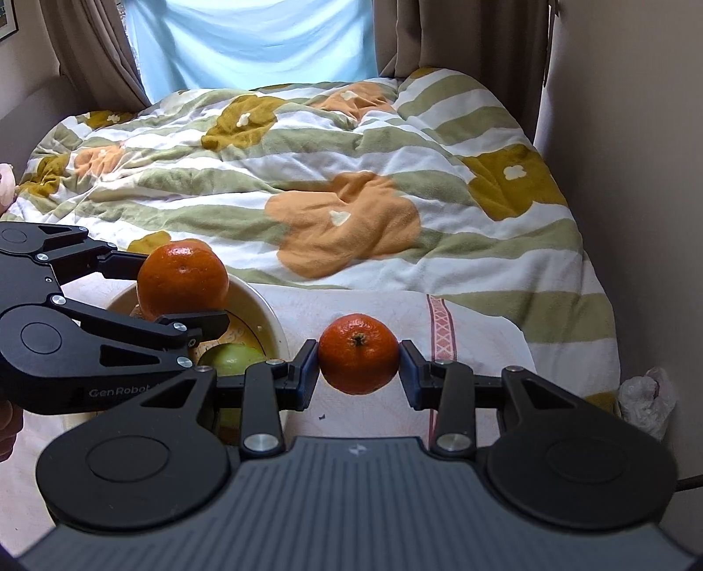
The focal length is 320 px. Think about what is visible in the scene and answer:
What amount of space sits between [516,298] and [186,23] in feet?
5.246

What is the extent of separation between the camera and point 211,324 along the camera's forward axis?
0.170 meters

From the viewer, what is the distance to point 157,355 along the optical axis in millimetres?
111

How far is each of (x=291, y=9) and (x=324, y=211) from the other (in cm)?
103.6

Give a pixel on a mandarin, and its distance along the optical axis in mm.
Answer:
(358,353), 125 mm

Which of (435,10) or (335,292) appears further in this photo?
(435,10)

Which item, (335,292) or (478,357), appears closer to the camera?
(478,357)

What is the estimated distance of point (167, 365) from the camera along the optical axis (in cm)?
11.1

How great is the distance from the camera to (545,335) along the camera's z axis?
0.381 metres

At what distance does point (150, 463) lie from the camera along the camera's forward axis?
0.141 ft

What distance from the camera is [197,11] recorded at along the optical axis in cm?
95.6

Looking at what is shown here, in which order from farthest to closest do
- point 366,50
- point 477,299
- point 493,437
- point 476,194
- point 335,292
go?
point 366,50
point 476,194
point 477,299
point 335,292
point 493,437

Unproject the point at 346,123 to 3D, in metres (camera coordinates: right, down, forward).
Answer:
(-0.024, -0.370, 0.773)

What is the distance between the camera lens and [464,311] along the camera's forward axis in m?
0.274

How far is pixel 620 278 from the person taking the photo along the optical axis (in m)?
0.589

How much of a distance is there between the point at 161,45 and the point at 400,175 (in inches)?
55.25

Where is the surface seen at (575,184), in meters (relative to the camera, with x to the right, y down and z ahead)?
(0.664, -0.258, 0.801)

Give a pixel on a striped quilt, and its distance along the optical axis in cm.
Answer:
[351, 185], 63.4 cm

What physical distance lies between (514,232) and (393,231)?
0.210 metres
